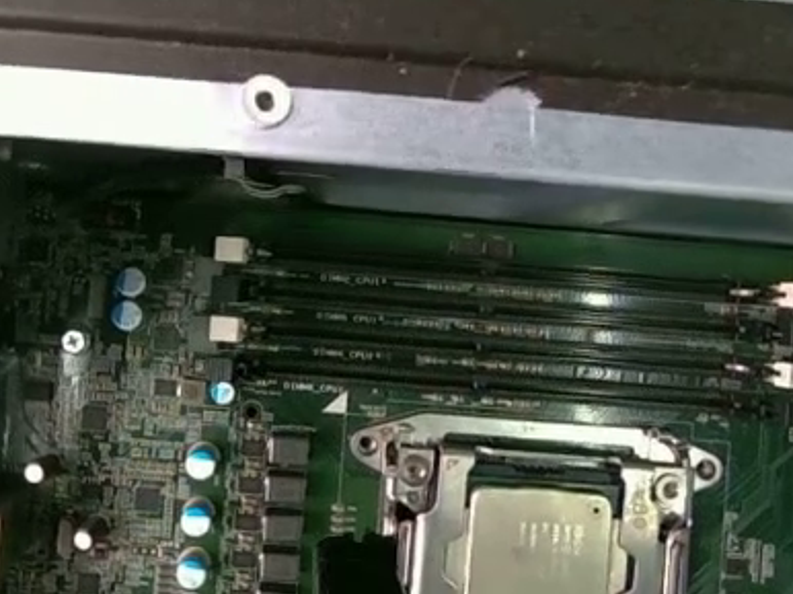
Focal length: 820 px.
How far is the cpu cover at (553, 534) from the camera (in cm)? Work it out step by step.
Real size ≈ 8.0 cm
Edge pixels: (389, 511), (686, 554)
Size in pixels = √((686 − 389)² + (554 − 511)²) = 300 px
Distance from the camera = focal length × real size / size in pixels = 820 × 8.0 / 300 = 21.9 cm
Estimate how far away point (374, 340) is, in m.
0.223
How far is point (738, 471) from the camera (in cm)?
22.4
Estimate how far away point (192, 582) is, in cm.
21.4
